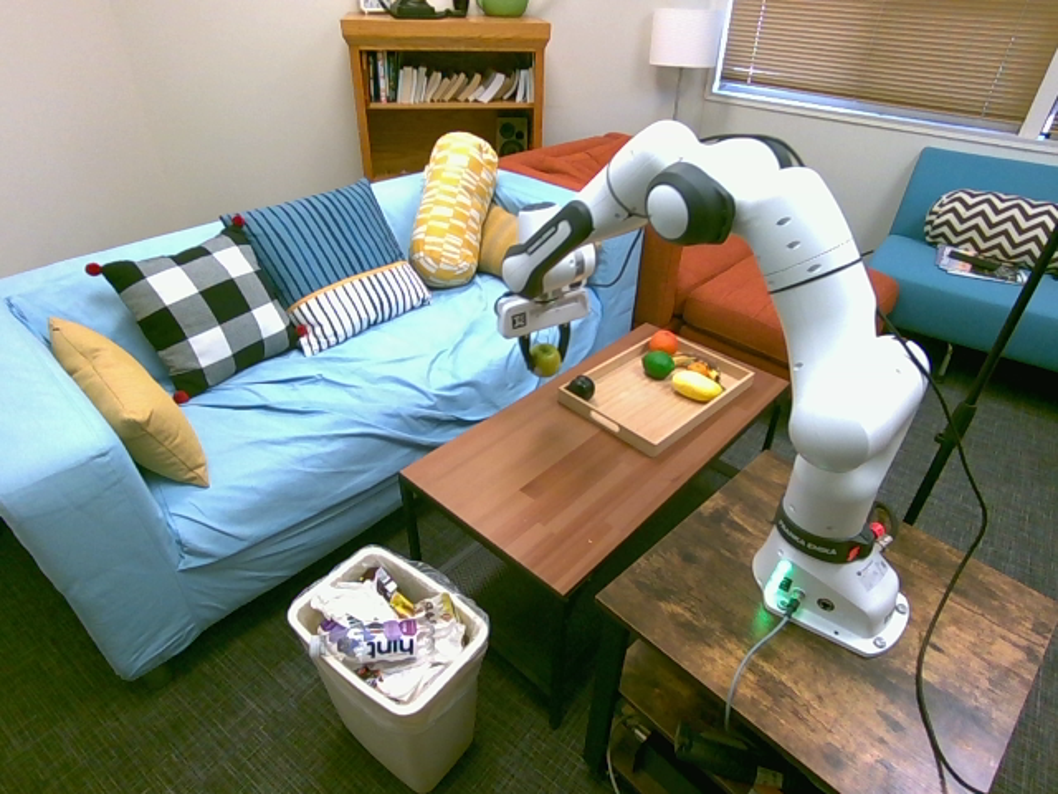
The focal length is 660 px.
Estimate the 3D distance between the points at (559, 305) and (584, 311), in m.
0.06
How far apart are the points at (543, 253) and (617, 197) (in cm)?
16.7
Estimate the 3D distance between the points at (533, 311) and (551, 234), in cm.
28.3
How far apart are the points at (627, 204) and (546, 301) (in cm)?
36.8
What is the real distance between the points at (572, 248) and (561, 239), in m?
0.02
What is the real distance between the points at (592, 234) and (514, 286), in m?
0.20
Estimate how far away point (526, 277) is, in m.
1.13
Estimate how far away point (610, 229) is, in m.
1.00
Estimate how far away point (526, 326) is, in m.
1.33
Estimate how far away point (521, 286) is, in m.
1.14
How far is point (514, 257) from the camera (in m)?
1.13
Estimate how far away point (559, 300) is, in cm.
133.4
